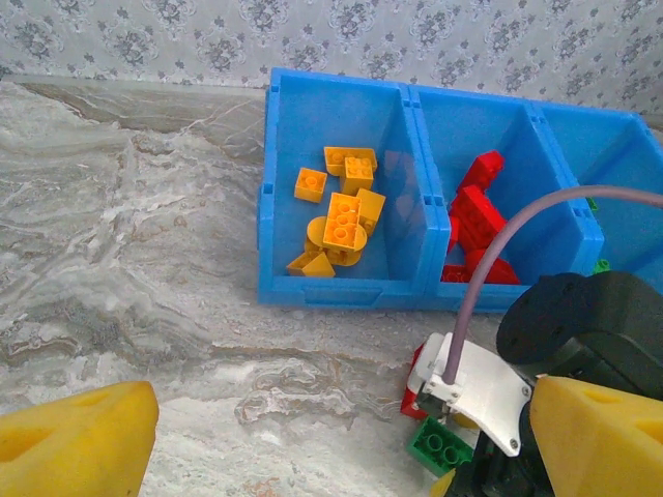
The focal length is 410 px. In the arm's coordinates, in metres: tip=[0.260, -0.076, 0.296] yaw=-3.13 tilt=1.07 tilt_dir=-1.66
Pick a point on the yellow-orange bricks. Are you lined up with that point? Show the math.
Yellow-orange bricks: at (340, 214)
Going straight down, the gripper lands at: (279, 495)
Offset right in the picture ≈ 0.038 m
Offset up in the picture ≈ 0.244 m
Picture right, in the arm's axes = (cos(yaw), sin(yaw)) = (cos(-3.13), sin(-3.13)) = (-1.000, -0.012)
Picture up, in the arm's axes = (-sin(yaw), cos(yaw)) = (0.012, -1.000)
Move = offset right × picture right + offset up × picture up = 0.038 × (-1.000, -0.012) + 0.244 × (0.012, -1.000) = (-0.035, -0.244) m
Target = tip + move = (0.260, -0.076) + (-0.035, -0.244) = (0.225, -0.320) m
Distance to move = √((-0.035)² + (-0.244)²) = 0.246 m
Lined up (within 0.02 m)? 0.246 ≥ 0.02, so no
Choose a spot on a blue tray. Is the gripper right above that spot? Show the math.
Blue tray: at (332, 286)
Going straight down, the gripper lands at: (279, 495)
Offset right in the picture ≈ 0.030 m
Offset up in the picture ≈ 0.160 m
Picture right, in the arm's axes = (cos(yaw), sin(yaw)) = (cos(-3.13), sin(-3.13)) = (-1.000, -0.012)
Picture up, in the arm's axes = (-sin(yaw), cos(yaw)) = (0.012, -1.000)
Move = offset right × picture right + offset up × picture up = 0.030 × (-1.000, -0.012) + 0.160 × (0.012, -1.000) = (-0.028, -0.160) m
Target = tip + move = (0.260, -0.076) + (-0.028, -0.160) = (0.232, -0.236) m
Distance to move = √((-0.028)² + (-0.160)²) = 0.162 m
Lined up (within 0.02 m)? 0.162 ≥ 0.02, so no
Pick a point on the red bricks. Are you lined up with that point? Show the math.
Red bricks: at (479, 212)
Going straight down, the gripper lands at: (279, 495)
Offset right in the picture ≈ 0.191 m
Offset up in the picture ≈ 0.266 m
Picture right, in the arm's axes = (cos(yaw), sin(yaw)) = (cos(-3.13), sin(-3.13)) = (-1.000, -0.012)
Picture up, in the arm's axes = (-sin(yaw), cos(yaw)) = (0.012, -1.000)
Move = offset right × picture right + offset up × picture up = 0.191 × (-1.000, -0.012) + 0.266 × (0.012, -1.000) = (-0.188, -0.268) m
Target = tip + move = (0.260, -0.076) + (-0.188, -0.268) = (0.072, -0.344) m
Distance to move = √((-0.188)² + (-0.268)²) = 0.327 m
Lined up (within 0.02 m)? 0.327 ≥ 0.02, so no
